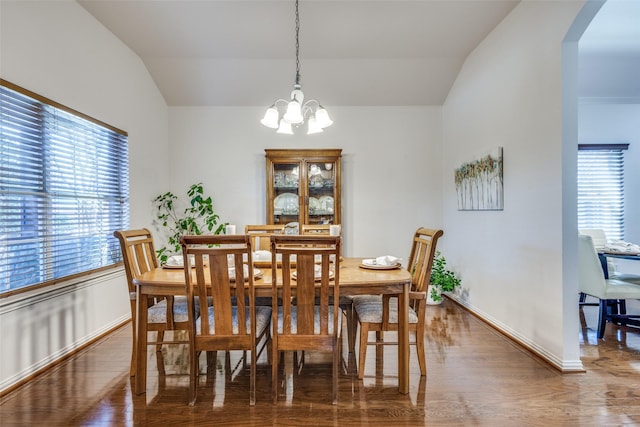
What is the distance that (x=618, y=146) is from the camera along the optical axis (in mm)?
3996

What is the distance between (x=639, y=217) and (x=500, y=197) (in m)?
2.63

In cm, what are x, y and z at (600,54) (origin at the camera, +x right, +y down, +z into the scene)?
(319, -181, 357)

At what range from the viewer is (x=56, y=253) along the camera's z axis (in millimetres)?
2379

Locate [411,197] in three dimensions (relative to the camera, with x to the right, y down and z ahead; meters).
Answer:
(1.26, -0.22, 4.32)

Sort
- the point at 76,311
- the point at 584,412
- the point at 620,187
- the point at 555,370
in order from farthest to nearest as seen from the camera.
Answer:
the point at 620,187 → the point at 76,311 → the point at 555,370 → the point at 584,412

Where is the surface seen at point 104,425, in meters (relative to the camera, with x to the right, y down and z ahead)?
(-1.13, 1.11, 1.65)

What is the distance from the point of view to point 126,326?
310 cm

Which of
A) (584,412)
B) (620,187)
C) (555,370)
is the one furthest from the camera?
(620,187)

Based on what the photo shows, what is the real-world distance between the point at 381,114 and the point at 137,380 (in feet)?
12.8

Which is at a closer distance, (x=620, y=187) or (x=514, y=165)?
(x=514, y=165)

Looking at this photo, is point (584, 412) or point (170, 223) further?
point (170, 223)

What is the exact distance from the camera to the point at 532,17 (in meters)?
2.46

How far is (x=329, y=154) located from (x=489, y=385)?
9.25 feet

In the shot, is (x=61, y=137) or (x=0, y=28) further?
(x=61, y=137)

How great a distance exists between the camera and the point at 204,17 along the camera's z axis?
295 cm

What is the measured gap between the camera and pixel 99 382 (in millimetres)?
2051

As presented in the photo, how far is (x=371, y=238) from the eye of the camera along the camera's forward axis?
4.32 meters

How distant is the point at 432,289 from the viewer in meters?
3.68

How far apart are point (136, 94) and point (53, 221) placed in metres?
1.80

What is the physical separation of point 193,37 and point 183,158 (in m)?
1.55

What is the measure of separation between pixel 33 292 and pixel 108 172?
1.27m

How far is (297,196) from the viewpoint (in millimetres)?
3994
